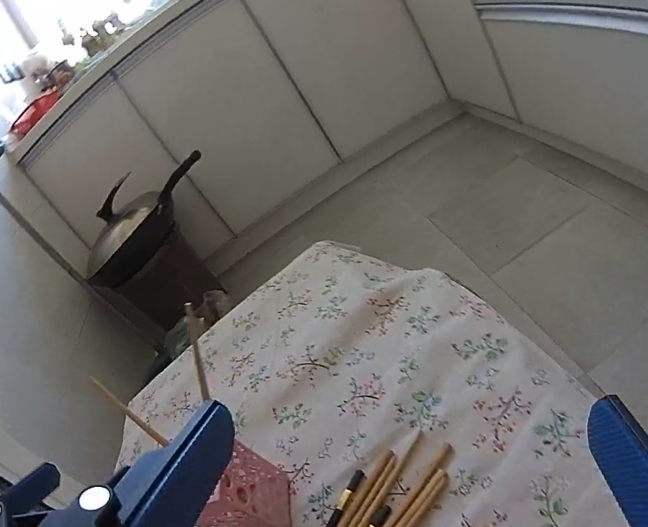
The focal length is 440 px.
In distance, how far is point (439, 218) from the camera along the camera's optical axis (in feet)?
3.41

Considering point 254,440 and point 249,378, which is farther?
point 249,378

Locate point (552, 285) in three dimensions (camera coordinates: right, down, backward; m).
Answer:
(0.402, 0.038, -0.709)

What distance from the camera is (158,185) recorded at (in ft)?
4.09

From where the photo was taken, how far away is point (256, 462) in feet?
1.25

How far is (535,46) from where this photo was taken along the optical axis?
0.72 m

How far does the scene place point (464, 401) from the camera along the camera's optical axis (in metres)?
0.36

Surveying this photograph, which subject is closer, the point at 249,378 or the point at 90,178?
the point at 249,378

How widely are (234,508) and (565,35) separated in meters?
0.83

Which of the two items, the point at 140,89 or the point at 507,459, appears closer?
the point at 507,459

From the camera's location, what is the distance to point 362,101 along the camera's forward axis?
1275 mm

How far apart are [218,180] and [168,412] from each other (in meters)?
0.84

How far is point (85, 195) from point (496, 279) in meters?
1.16

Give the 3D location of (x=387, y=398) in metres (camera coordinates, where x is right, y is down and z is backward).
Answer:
(0.059, 0.131, -0.412)

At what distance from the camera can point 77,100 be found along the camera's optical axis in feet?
3.51

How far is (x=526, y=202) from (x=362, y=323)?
23.80 inches

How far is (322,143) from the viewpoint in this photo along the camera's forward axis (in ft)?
4.32

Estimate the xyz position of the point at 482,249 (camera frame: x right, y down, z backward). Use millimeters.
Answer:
(330, -32, -882)

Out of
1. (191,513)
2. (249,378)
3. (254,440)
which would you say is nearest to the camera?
(191,513)

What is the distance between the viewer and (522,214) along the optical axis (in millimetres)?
884

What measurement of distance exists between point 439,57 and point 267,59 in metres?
0.50

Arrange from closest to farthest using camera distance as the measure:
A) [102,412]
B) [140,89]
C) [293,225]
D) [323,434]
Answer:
[323,434] < [102,412] < [140,89] < [293,225]

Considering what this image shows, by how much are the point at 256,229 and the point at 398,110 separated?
58.4cm
